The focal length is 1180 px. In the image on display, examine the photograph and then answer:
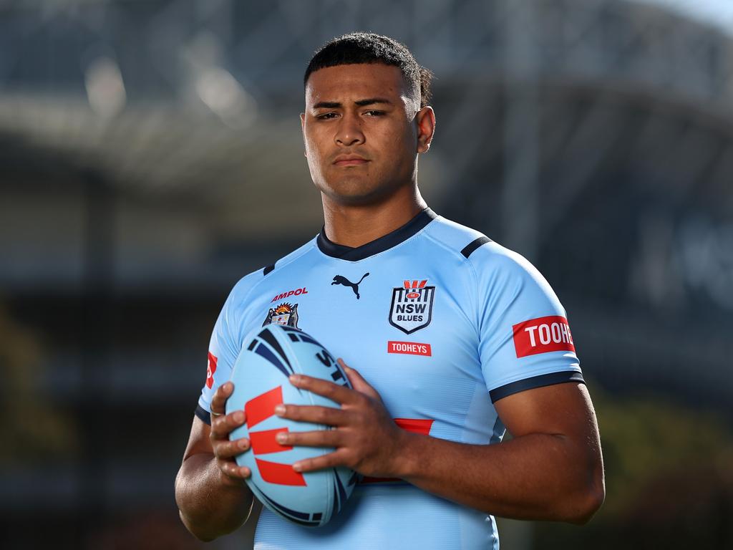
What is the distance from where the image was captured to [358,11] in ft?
165

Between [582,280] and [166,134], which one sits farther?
[582,280]

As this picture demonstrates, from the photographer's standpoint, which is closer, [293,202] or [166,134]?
[166,134]

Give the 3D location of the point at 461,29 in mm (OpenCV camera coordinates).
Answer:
(4095, -10617, 50969)

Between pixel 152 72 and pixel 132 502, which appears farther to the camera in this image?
pixel 132 502

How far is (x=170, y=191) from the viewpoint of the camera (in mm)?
42812

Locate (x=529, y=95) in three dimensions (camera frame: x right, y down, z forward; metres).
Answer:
(6.87, -7.57, 49.81)

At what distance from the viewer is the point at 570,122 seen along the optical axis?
54250mm

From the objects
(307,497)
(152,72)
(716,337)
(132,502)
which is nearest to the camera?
(307,497)

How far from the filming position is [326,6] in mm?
50719

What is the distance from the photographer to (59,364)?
4416cm

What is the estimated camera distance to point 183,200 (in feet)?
156

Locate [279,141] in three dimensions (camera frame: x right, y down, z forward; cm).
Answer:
(-251, -386, 3412)

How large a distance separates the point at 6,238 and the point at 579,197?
26.3 metres

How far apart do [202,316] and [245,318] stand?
1720 inches

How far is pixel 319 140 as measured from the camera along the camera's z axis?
12.8ft

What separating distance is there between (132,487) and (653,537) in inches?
1014

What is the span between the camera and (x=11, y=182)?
43844 millimetres

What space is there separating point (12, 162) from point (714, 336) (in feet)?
127

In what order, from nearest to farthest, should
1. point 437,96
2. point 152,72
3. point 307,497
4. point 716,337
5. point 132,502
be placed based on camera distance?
1. point 307,497
2. point 152,72
3. point 132,502
4. point 437,96
5. point 716,337

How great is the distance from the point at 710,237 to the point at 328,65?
65462 millimetres

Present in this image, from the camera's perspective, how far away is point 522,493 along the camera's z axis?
3400mm

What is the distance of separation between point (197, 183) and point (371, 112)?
38519mm
